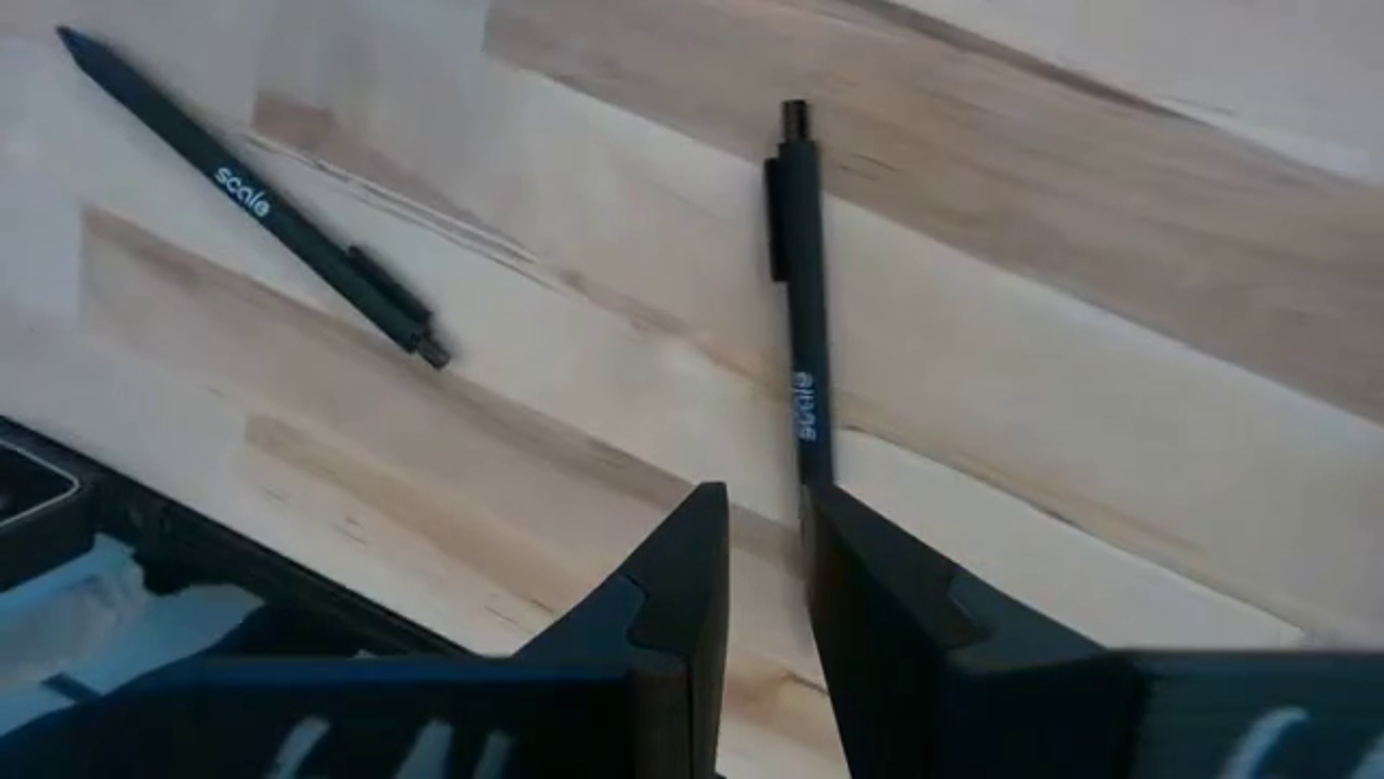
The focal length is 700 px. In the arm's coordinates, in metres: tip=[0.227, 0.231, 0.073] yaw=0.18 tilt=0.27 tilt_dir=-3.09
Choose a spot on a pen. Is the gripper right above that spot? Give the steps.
Pen: at (801, 304)
Spot straight below the gripper: (828, 367)
Error right in the picture ≈ -0.007 m
Error up in the picture ≈ 0.017 m
Picture right, in the arm's axes = (cos(yaw), sin(yaw)) = (cos(0.18), sin(0.18)) = (0.984, 0.179)
Picture up, in the arm's axes = (-sin(yaw), cos(yaw)) = (-0.179, 0.984)
Move = error right * picture right + error up * picture up = -0.007 * (0.984, 0.179) + 0.017 * (-0.179, 0.984) = (-0.010, 0.015) m
New position = tip + move = (0.227, 0.231) + (-0.010, 0.015) = (0.217, 0.246) m
Length of the move = sqrt((-0.010)^2 + 0.015^2) = 0.018 m
Lined up (within 0.02 m)? 0.018 < 0.02, so yes
